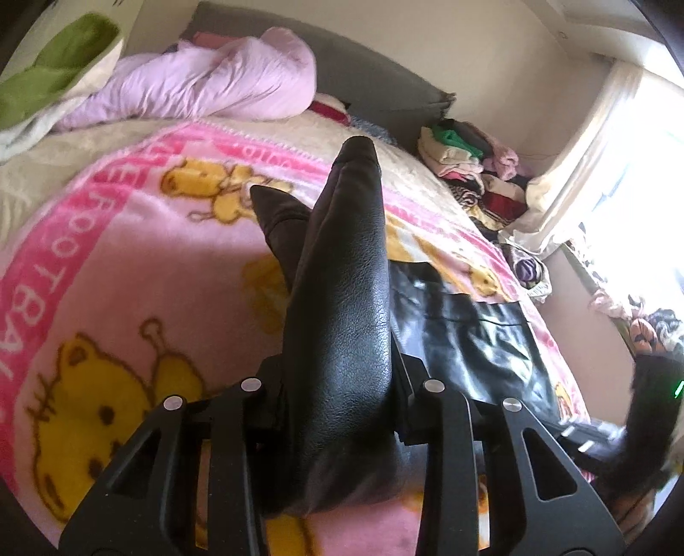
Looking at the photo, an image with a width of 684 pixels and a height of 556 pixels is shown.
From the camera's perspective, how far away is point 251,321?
223 mm

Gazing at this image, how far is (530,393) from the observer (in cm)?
25.1

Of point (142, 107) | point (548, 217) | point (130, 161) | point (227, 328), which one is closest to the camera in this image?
point (227, 328)

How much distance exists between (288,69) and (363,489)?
1.013 m

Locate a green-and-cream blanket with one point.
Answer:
[51, 73]

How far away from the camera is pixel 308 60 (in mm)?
814

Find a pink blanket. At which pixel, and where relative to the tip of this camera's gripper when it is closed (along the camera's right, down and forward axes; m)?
[128, 257], offset (-0.204, -0.049, 0.062)

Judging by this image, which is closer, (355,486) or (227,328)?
(355,486)

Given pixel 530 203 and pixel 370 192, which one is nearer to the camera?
pixel 370 192

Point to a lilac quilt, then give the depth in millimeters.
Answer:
(205,86), 518 millimeters

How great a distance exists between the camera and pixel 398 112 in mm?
1688

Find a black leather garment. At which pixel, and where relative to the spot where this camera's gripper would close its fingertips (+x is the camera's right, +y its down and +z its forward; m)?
(342,300), offset (0.001, -0.025, -0.041)

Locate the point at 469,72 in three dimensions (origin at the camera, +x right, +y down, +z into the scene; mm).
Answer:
(1118, -1740, 1600)

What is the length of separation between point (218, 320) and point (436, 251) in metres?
0.444

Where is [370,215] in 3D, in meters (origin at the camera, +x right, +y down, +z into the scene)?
(0.014, -0.027, 0.122)

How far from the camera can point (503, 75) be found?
1.567 m

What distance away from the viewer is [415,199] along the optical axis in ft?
2.799

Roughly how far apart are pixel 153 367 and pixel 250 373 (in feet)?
0.255

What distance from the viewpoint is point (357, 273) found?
0.097 m

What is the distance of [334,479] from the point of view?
64mm

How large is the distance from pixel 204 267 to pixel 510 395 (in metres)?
0.368

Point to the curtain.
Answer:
(577, 150)
